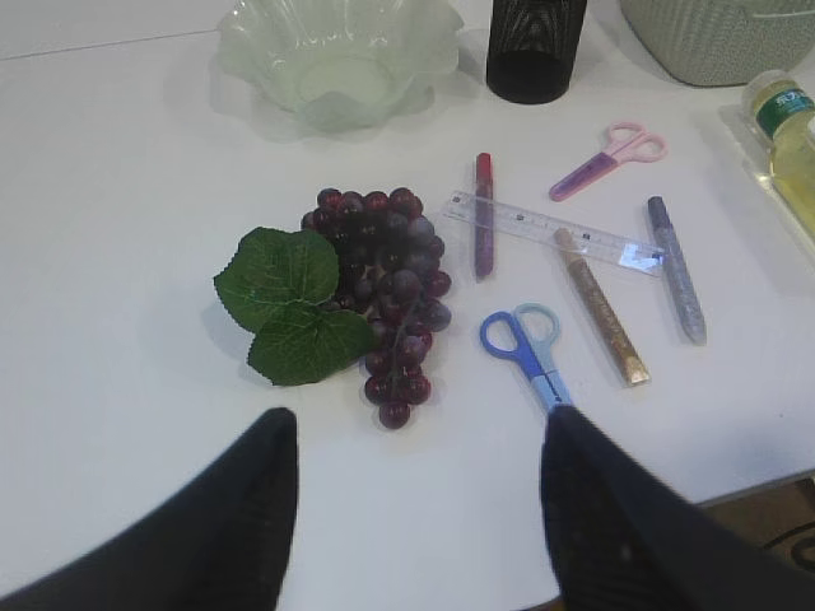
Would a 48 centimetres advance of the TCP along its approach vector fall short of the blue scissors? no
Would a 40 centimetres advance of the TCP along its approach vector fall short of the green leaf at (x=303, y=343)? no
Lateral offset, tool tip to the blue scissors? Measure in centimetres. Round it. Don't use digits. right eight centimetres
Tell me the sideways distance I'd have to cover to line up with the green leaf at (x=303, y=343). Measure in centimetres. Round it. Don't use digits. left seven centimetres
